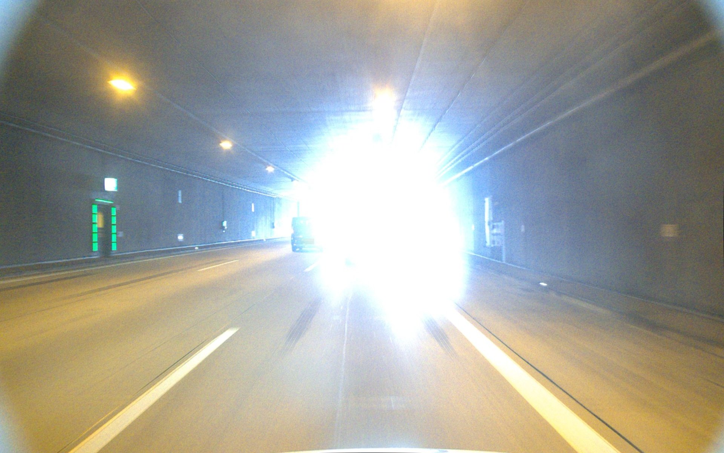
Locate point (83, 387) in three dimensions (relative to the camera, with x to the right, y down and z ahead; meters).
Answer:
(-2.69, 1.49, 5.76)

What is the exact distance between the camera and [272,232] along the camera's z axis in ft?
208

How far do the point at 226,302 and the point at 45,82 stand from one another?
747 centimetres

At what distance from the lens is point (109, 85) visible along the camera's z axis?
48.2 ft

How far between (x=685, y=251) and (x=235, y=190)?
41652mm

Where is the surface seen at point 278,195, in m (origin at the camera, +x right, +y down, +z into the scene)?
(-9.55, -2.76, 65.30)

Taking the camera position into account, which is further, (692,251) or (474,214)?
(474,214)

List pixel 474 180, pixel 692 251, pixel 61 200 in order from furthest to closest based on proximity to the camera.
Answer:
1. pixel 474 180
2. pixel 61 200
3. pixel 692 251

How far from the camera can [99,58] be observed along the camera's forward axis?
12690 millimetres

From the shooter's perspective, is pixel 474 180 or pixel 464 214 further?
pixel 464 214

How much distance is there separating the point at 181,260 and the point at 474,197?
46.2 ft

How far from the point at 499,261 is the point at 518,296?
1062 cm

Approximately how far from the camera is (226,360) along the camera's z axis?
7033 mm

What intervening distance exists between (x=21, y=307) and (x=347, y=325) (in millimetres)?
6322

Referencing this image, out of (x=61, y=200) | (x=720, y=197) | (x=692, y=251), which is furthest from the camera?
(x=61, y=200)

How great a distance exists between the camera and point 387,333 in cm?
900

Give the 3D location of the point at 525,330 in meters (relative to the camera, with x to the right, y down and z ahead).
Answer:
(2.40, 1.56, 9.24)

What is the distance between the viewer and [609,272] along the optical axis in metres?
13.4

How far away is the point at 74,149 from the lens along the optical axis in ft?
74.4

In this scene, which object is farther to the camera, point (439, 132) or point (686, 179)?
point (439, 132)

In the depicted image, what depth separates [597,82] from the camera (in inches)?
511

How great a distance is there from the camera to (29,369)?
647 centimetres

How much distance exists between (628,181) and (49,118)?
17041 millimetres
